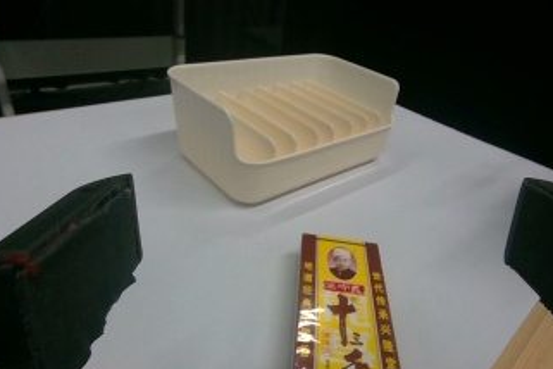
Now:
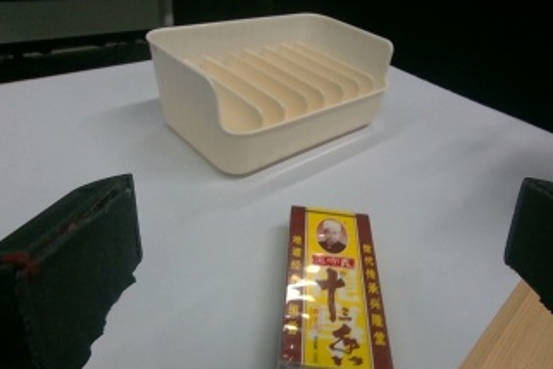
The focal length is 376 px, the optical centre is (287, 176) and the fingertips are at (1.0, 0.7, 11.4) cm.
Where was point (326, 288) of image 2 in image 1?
[337, 313]
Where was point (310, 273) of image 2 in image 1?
[322, 298]
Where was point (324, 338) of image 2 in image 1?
[336, 362]
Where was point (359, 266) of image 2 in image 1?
[369, 293]
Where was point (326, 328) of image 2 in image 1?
[338, 352]
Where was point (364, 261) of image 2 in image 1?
[374, 288]
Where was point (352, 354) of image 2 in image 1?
out of view
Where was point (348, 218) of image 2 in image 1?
[358, 246]
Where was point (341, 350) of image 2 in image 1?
out of view
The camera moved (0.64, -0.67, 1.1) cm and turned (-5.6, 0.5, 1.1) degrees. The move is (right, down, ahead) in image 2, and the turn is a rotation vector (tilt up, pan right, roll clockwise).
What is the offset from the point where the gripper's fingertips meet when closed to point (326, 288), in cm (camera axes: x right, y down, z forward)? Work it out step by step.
Same point in image 1: (337, 313)
Lens distortion: small
With the camera's turn undone = (337, 313) rotated by (5.6, -0.5, -1.1) degrees = (334, 272)
Parallax in y = 272 - 288 = -16 px
Pixels from centre = 272 - 176 = 96 px
Depth = (focal length * move down - pixels from centre * move ahead) / parallax = (376 * (-0.67) - 96 * 1.1) / (-16) = (-251.92 - 105.6) / (-16) = -357.52 / (-16) = 22.3 cm
Right of the camera = (x - centre x) * depth / focal length = (326 - 287) * 22.3 / 376 = 2.3 cm
Down from the camera = (y - centre y) * depth / focal length = (288 - 176) * 22.3 / 376 = 6.6 cm
Offset = (right, down, depth) - fingertips = (2.3, 6.6, 22.3) - (1.0, 0.7, 11.4) = (1.3, 5.9, 10.9) cm
Would the fingertips close on that exact spot? no
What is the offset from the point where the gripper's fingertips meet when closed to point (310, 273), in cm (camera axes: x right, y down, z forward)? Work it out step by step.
Same point in image 1: (322, 298)
Lens distortion: small
With the camera's turn undone = (322, 298) rotated by (5.6, -0.5, -1.1) degrees = (320, 258)
Parallax in y = 258 - 273 = -15 px
Pixels from centre = 258 - 176 = 82 px
Depth = (focal length * move down - pixels from centre * move ahead) / parallax = (376 * (-0.67) - 82 * 1.1) / (-15) = (-251.92 - 90.2) / (-15) = -342.12 / (-15) = 22.8 cm
Right of the camera = (x - centre x) * depth / focal length = (310 - 287) * 22.8 / 376 = 1.4 cm
Down from the camera = (y - centre y) * depth / focal length = (273 - 176) * 22.8 / 376 = 5.9 cm
Offset = (right, down, depth) - fingertips = (1.4, 5.9, 22.8) - (1.0, 0.7, 11.4) = (0.4, 5.2, 11.4) cm
Would the fingertips close on that exact spot? no
